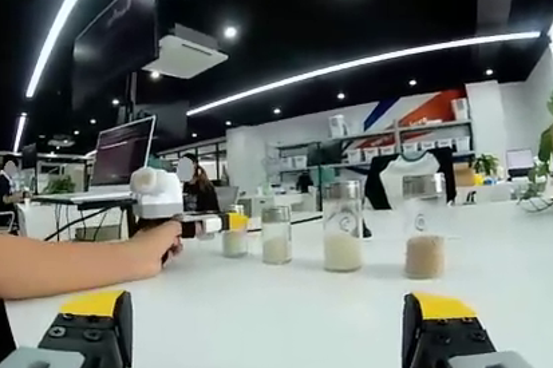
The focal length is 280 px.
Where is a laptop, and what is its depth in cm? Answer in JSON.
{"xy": [123, 150], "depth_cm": 85.4}
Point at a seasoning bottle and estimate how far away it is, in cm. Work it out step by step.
Pixel: (343, 197)
Endpoints: (324, 226), (362, 226)
Apparent size = 362 − 324 = 38 px
Physical size ≈ 5.0 cm
Depth = focal length × physical size ÷ apparent size = 280 × 5.0 ÷ 38 = 36.8 cm
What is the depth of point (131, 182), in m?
0.361
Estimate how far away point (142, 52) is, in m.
0.708
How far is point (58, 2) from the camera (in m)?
2.041
